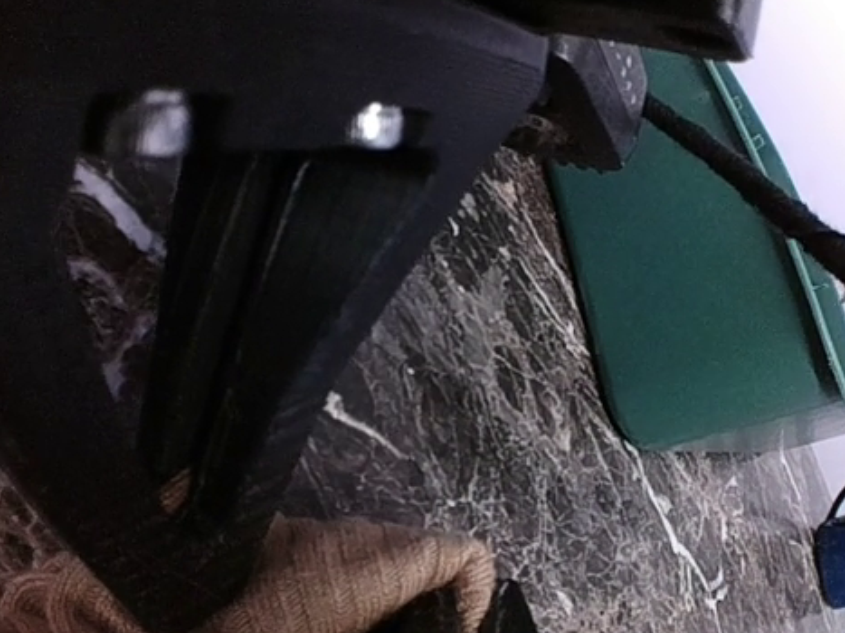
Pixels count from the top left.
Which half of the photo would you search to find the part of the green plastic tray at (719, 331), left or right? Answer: right
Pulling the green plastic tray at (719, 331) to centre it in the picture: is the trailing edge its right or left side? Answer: right
